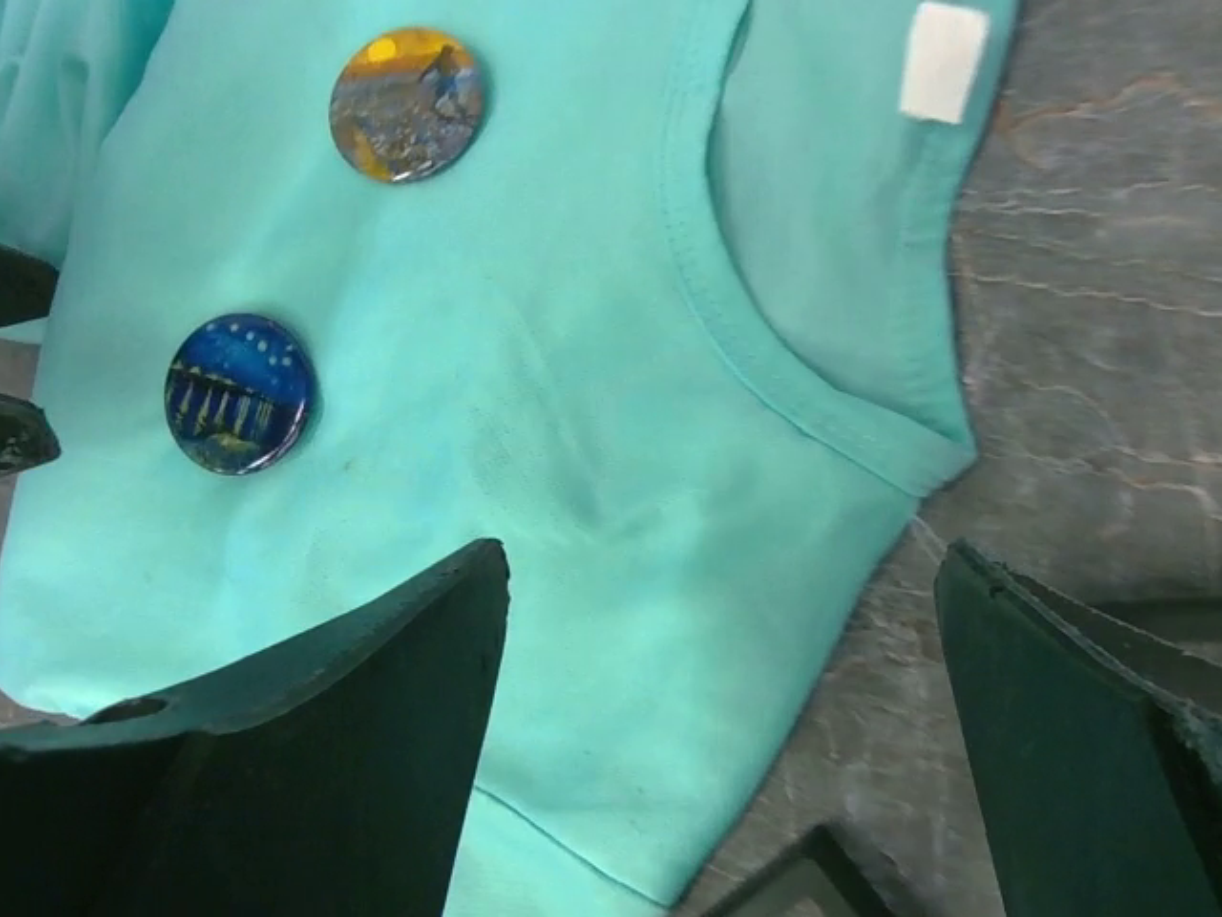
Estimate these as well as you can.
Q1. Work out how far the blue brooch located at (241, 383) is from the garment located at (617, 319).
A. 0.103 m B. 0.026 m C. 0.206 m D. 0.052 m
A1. A

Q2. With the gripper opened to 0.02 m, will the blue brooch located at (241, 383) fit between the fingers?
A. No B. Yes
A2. A

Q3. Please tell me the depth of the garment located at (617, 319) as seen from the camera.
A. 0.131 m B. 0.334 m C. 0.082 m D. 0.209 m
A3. D

